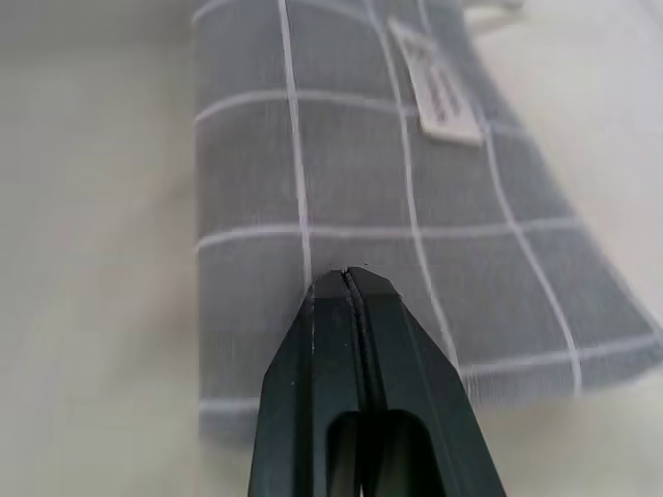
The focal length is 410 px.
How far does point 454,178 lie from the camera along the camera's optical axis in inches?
4.78

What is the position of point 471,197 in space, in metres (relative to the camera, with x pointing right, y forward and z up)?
(0.043, 0.120, 0.015)

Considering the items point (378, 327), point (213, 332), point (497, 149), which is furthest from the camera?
point (497, 149)

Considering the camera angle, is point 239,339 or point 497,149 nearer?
point 239,339

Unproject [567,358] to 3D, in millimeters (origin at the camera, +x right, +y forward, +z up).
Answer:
(61, 102, -28)

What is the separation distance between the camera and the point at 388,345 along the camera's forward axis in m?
0.065

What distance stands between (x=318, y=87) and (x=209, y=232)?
0.167ft

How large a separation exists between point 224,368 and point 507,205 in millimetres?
93

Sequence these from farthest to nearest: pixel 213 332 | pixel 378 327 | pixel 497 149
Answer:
pixel 497 149, pixel 213 332, pixel 378 327

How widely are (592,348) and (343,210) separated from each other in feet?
0.243

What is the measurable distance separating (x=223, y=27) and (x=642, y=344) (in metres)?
0.150

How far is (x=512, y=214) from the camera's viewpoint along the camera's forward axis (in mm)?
122

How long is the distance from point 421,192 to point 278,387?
7.5 centimetres

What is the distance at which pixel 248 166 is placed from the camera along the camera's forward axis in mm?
105

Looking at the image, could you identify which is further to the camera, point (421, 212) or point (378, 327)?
point (421, 212)

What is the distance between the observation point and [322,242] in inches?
4.01

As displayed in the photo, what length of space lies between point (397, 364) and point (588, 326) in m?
0.075

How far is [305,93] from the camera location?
0.113 metres

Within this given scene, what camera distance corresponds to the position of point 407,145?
12.0cm

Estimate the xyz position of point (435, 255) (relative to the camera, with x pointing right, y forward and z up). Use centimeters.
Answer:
(3.0, 11.0, -0.2)

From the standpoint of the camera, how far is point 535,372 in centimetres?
9.9

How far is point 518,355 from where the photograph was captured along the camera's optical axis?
9.9 centimetres

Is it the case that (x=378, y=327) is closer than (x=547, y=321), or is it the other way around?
(x=378, y=327)
